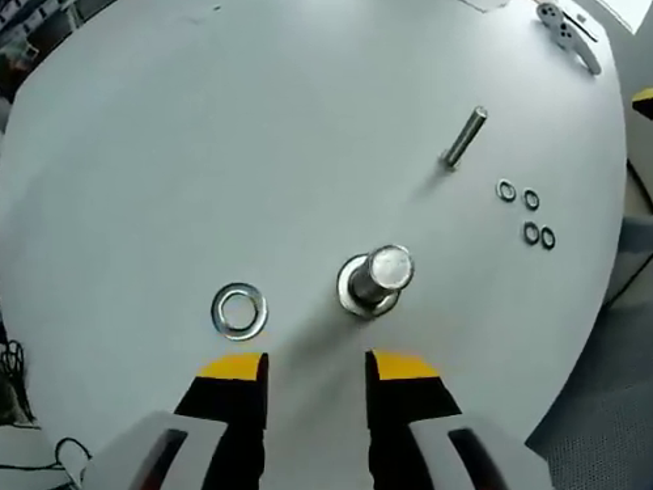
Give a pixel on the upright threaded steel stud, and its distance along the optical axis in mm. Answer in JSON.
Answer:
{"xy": [377, 281], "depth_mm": 100}

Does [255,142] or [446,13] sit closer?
[255,142]

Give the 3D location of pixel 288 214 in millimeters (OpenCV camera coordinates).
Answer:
(-25, -20, 179)

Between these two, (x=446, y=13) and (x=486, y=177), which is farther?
(x=446, y=13)

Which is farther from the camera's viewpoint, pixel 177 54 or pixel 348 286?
pixel 177 54

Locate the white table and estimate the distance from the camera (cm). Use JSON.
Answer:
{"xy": [204, 109], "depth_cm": 20.7}

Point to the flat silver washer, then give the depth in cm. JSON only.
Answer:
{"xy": [240, 311], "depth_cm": 16.1}

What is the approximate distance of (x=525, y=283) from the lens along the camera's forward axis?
165mm

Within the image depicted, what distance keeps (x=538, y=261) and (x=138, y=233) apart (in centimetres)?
30.9

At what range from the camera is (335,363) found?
153 mm

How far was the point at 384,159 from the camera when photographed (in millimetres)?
191

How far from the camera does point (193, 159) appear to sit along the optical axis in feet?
0.63

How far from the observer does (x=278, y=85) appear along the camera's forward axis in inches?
8.38

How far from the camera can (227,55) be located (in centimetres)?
23.0

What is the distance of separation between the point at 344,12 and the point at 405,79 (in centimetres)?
15.0

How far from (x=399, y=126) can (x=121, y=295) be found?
0.25 meters

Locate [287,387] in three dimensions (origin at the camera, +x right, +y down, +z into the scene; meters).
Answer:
(-0.022, 0.085, 0.149)

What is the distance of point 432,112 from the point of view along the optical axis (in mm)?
205

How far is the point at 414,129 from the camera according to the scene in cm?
20.0

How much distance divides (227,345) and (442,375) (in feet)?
0.45
